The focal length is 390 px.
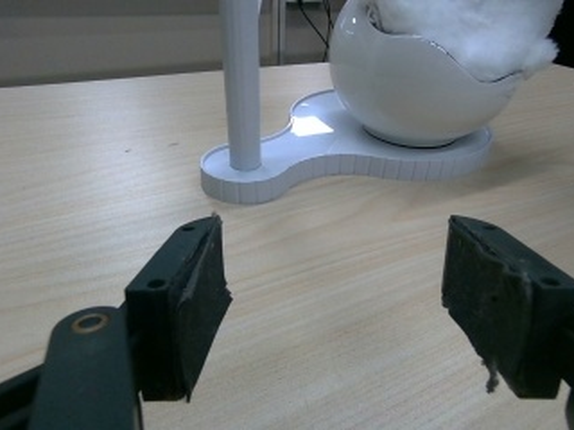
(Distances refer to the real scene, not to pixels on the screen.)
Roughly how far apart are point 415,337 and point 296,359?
0.049 meters

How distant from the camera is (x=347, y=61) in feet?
0.826

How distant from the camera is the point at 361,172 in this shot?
0.267 meters

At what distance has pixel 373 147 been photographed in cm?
27.3

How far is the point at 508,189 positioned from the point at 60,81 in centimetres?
152.4

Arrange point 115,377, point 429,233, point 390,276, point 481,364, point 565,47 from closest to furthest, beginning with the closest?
point 115,377 < point 481,364 < point 390,276 < point 429,233 < point 565,47

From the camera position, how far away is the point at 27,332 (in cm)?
15.0

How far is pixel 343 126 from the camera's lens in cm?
30.4

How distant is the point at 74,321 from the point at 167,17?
153.3cm

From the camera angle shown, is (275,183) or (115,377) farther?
(275,183)

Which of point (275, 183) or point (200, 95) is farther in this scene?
point (200, 95)

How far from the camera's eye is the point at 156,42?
1.403 m

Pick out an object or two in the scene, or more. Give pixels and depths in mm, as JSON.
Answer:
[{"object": "post", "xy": [243, 81], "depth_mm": 213}]

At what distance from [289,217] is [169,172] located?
94 millimetres

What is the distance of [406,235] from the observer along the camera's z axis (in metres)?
0.211

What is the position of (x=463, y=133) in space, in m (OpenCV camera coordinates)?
(0.121, -0.056, 0.259)

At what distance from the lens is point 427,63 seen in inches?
8.62

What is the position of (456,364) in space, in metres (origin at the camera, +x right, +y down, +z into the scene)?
(0.064, 0.056, 0.143)
